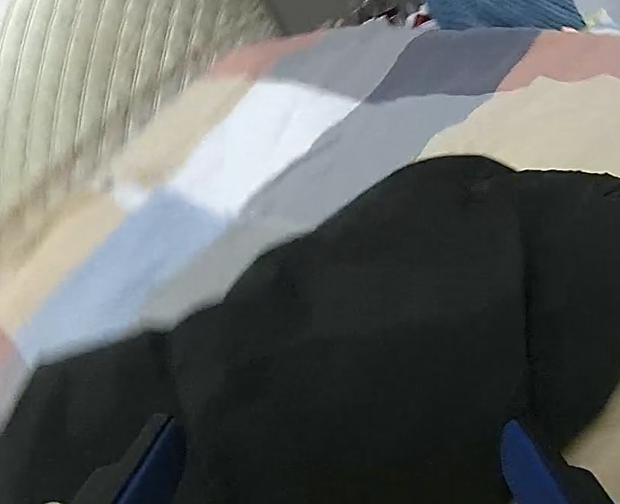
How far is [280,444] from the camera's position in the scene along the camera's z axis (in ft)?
0.415

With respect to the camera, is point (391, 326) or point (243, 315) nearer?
point (391, 326)

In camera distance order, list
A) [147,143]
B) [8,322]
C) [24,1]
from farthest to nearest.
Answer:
1. [24,1]
2. [147,143]
3. [8,322]

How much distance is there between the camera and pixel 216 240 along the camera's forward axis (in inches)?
16.93

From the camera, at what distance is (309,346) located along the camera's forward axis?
0.144 meters

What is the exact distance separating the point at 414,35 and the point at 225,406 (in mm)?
526

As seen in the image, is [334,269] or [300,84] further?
[300,84]

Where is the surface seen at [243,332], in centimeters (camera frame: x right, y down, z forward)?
(-2.3, 2.7, 15.9)

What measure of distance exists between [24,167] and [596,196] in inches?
34.75

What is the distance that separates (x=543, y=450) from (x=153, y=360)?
0.438 feet

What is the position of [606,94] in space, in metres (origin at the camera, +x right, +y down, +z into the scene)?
(0.212, -0.120, 0.279)

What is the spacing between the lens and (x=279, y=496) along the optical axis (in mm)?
120

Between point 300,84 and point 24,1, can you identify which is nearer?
point 300,84

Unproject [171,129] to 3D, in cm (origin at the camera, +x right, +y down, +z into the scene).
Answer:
(-18.6, -16.6, 59.8)

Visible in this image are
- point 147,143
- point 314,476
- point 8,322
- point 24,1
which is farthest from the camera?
point 24,1

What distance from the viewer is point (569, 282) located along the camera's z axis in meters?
0.133

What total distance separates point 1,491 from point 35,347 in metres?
0.360

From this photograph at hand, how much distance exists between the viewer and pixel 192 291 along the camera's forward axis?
0.383 m

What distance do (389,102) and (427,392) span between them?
1.268 feet

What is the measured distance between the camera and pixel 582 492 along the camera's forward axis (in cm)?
7.0

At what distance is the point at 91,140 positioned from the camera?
0.792 meters

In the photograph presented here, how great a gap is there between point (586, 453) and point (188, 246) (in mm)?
396

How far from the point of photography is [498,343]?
0.128 metres
